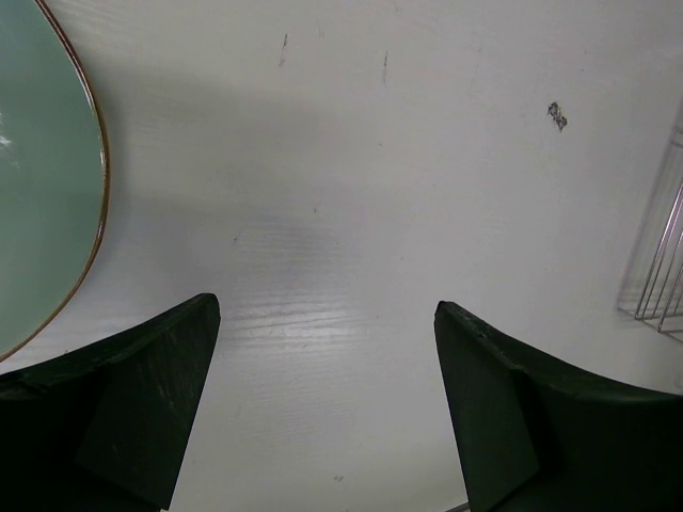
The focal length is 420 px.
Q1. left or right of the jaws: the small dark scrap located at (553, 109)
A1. Right

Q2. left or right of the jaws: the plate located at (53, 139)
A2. Left

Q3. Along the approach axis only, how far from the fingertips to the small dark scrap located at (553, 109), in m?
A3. 0.223 m

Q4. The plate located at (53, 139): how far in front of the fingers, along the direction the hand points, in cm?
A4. 6.0 cm

